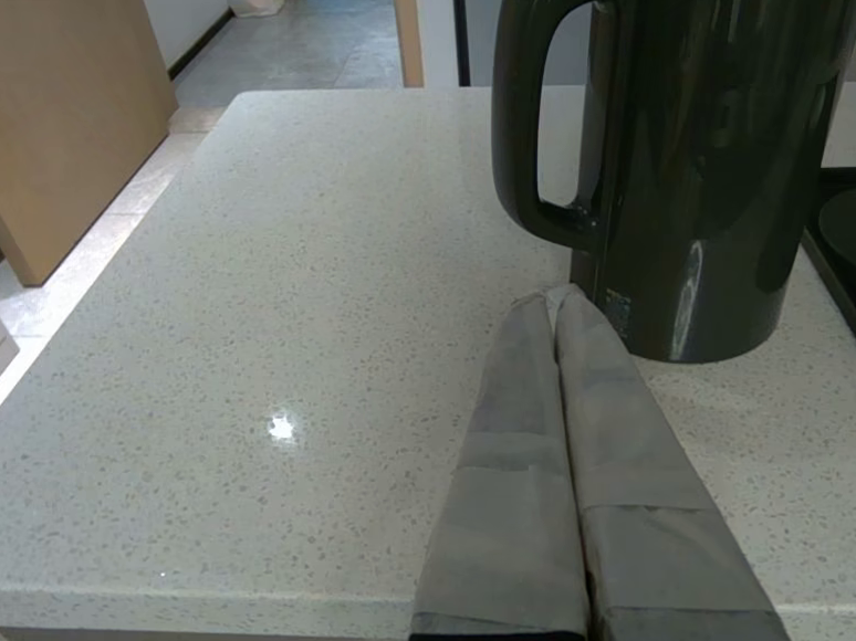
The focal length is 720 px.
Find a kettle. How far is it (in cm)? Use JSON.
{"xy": [722, 24], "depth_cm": 31.7}
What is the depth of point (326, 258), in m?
0.542
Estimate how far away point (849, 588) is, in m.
0.331
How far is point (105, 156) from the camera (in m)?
2.045
